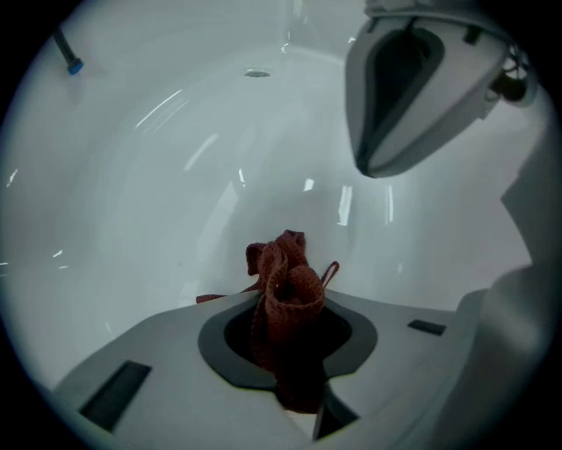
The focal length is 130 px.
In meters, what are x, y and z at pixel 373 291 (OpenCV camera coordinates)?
(0.099, 0.074, 0.117)

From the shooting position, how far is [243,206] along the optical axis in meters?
0.146

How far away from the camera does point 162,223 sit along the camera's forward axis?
0.132 meters

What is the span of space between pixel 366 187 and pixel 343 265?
0.328ft

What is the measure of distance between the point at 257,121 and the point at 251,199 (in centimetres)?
12.2

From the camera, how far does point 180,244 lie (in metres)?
0.132

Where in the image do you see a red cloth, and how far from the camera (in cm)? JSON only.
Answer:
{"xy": [285, 291], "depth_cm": 8.6}

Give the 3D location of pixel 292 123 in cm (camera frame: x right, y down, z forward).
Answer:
(1.5, -14.3, 16.4)

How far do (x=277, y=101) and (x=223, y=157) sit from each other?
13.2 centimetres

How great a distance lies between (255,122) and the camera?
0.537 ft

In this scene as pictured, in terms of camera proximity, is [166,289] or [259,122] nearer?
[166,289]

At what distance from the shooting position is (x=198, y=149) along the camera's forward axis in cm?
15.5

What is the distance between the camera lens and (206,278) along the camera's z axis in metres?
0.125

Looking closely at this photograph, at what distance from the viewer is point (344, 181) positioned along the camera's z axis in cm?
14.9

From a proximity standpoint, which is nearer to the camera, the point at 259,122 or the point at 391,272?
the point at 391,272

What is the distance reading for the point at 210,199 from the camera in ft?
0.484

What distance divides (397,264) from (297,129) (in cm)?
21.3
